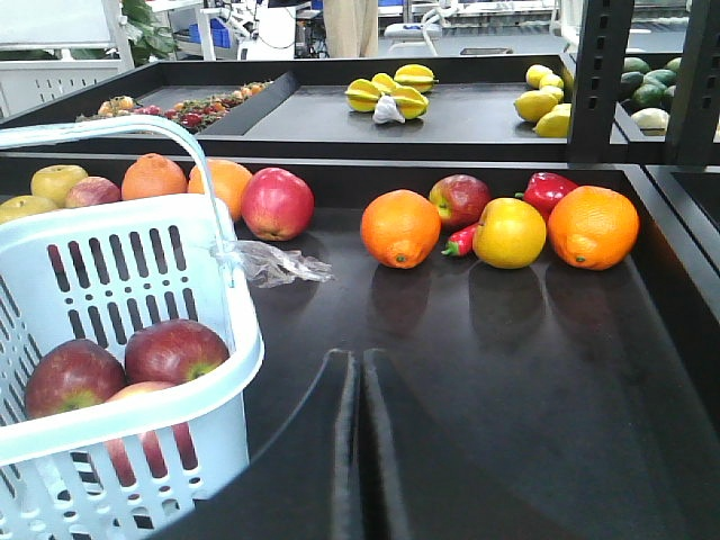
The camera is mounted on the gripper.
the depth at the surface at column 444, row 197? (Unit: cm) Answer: Estimated at 72.6 centimeters.
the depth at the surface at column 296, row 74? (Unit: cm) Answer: Estimated at 157.7 centimeters.
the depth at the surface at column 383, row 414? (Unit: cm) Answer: Estimated at 8.9 centimeters.
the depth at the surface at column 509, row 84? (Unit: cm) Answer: Estimated at 147.3 centimeters.
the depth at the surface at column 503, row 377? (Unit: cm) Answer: Estimated at 50.1 centimeters.
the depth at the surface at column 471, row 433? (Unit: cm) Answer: Estimated at 44.5 centimeters.
